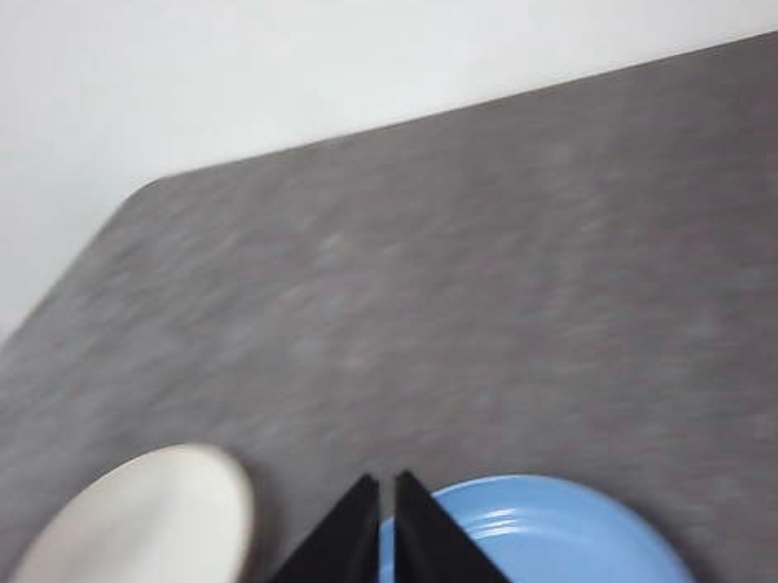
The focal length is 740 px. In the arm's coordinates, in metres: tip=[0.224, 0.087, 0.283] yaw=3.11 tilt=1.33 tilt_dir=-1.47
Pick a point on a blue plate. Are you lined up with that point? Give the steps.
Blue plate: at (574, 549)
Where the gripper would land, going straight down: below the picture
Offset right in the picture ≈ -0.019 m
Offset up in the picture ≈ 0.159 m
Picture right, in the arm's axes = (cos(yaw), sin(yaw)) = (cos(3.11), sin(3.11)) = (-1.000, 0.032)
Picture up, in the arm's axes = (-sin(yaw), cos(yaw)) = (-0.032, -1.000)
Move = offset right × picture right + offset up × picture up = -0.019 × (-1.000, 0.032) + 0.159 × (-0.032, -1.000) = (0.014, -0.160) m
New position = tip + move = (0.224, 0.087) + (0.014, -0.160) = (0.238, -0.073) m
Distance to move = √(0.014² + (-0.160)²) = 0.161 m
Lined up (within 0.02 m)? 0.161 ≥ 0.02, so no
